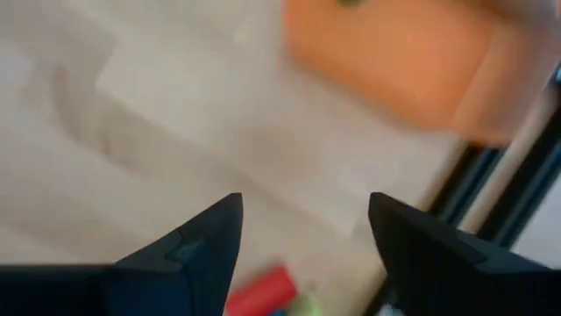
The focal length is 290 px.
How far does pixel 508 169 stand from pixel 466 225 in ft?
0.201

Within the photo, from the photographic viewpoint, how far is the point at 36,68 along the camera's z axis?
0.760 feet

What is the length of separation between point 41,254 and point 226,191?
173 millimetres

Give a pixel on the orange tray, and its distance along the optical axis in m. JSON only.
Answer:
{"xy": [394, 61], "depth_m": 0.242}

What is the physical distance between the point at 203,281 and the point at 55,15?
271 mm

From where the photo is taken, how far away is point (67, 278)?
0.034m

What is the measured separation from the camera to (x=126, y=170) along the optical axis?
24.4 cm

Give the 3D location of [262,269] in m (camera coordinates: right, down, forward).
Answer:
(-0.016, 0.102, 0.258)

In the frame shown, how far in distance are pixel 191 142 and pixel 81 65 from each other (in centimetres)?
11.0

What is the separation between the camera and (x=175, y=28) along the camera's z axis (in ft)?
0.767

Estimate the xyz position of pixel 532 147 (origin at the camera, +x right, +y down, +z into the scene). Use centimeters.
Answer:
(22.4, -0.8, 24.9)

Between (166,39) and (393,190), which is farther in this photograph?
(393,190)

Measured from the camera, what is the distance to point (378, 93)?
24.5 centimetres

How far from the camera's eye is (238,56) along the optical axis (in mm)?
238

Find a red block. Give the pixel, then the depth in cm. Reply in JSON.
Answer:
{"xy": [259, 294], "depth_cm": 23.4}

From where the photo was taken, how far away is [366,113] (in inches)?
9.75

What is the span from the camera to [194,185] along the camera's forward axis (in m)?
0.248
